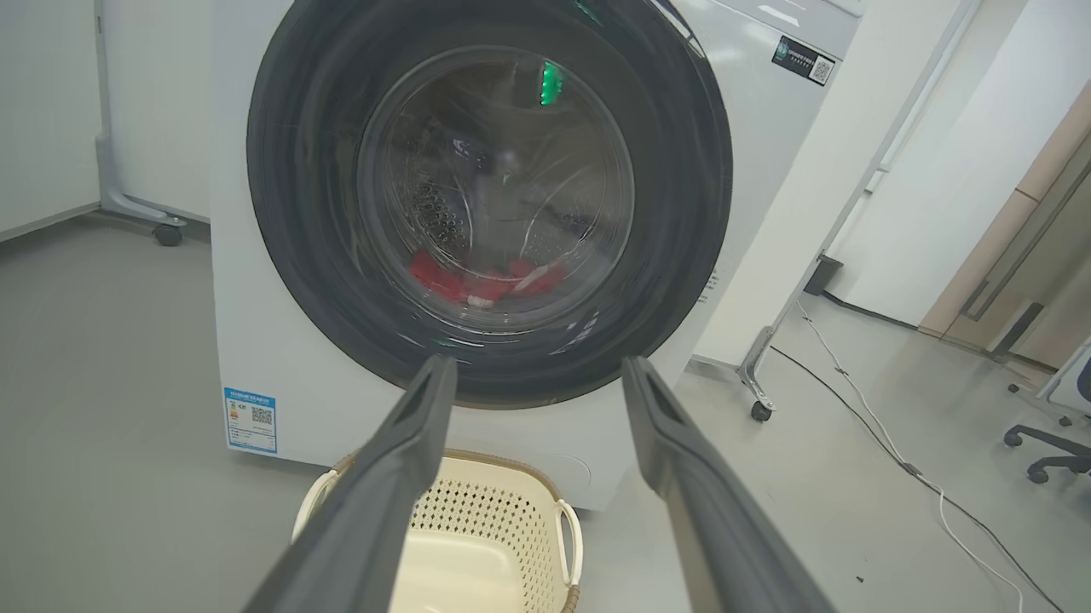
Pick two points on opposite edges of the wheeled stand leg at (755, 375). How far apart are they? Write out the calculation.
Physical span ~ 22.5 cm
Opposite edges: (755, 340), (756, 420)
Apparent span = sqrt((756 - 755)**2 + (420 - 340)**2) = 80 px
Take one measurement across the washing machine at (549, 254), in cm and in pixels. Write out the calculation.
Physical span ~ 58.4 cm
Opposite edges: (213, 254), (742, 254)
Apparent span = 742 - 213 = 529 px
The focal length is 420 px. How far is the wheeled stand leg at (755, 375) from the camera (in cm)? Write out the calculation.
Distance from the camera = focal length * physical span / apparent span = 420 * 22.5 / 80 = 118.1 cm
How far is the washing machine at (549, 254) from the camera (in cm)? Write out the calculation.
Distance from the camera = focal length * physical span / apparent span = 420 * 58.4 / 529 = 46.4 cm
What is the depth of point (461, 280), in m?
0.524
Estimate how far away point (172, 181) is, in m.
0.906
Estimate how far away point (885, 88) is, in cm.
86.9
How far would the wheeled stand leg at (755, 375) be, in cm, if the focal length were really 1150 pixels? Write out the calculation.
Distance from the camera = focal length * physical span / apparent span = 1150 * 22.5 / 80 = 323.4 cm
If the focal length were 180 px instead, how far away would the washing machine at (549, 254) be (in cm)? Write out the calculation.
Distance from the camera = focal length * physical span / apparent span = 180 * 58.4 / 529 = 19.9 cm
